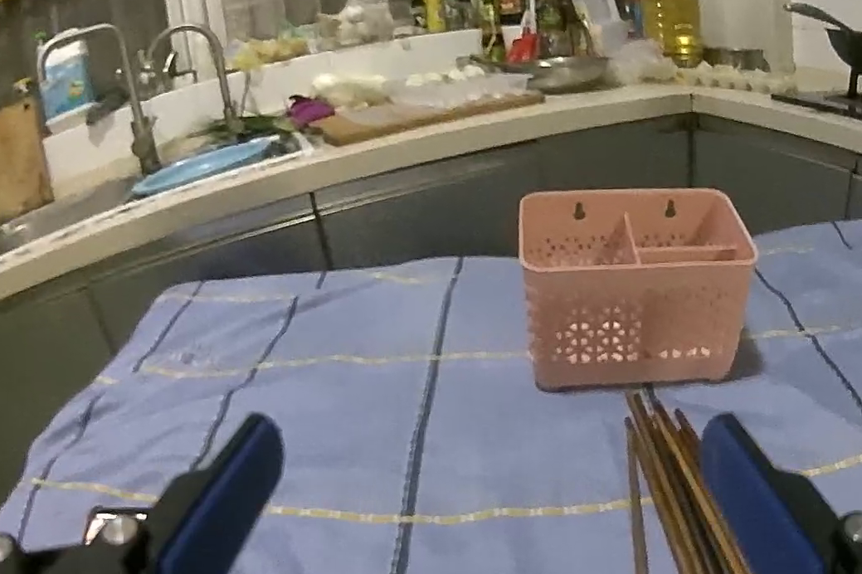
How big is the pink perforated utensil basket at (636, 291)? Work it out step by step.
True span: about 15.2 cm
Edges: (633, 188), (645, 383)
Apparent span = sqrt((645 - 633)^2 + (383 - 188)^2) = 195 px
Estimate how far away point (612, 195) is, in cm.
39.2
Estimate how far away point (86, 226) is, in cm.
58.7
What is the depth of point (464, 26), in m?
1.243
